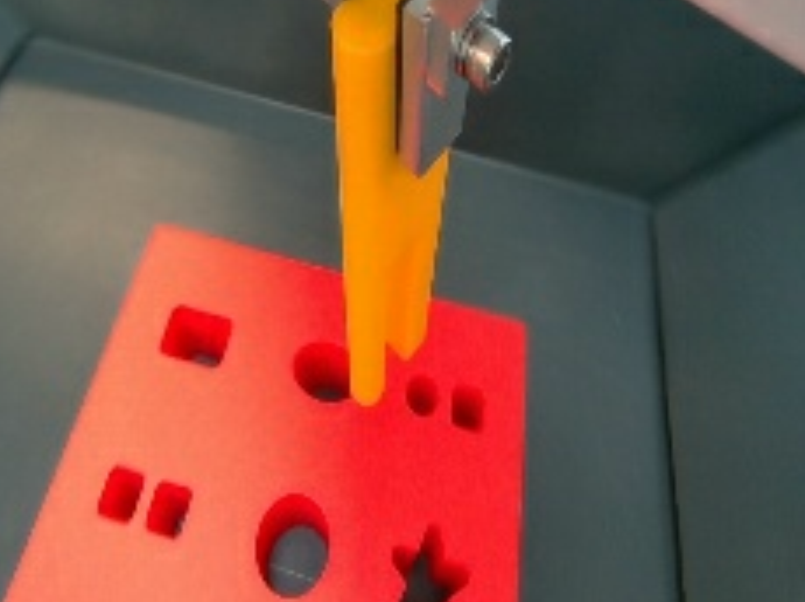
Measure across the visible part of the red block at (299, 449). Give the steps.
Physical size ≈ 23.3 cm
Edge pixels: (68, 449), (523, 449)
Apparent size = 523 - 68 = 455 px
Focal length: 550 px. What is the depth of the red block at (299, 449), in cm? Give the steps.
Distance from the camera = focal length × physical size / apparent size = 550 × 23.3 / 455 = 28.2 cm
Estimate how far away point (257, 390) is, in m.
0.292
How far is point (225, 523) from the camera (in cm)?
26.2
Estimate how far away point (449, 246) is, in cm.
40.1
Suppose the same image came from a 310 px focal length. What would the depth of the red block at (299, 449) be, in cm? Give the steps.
Distance from the camera = focal length × physical size / apparent size = 310 × 23.3 / 455 = 15.9 cm
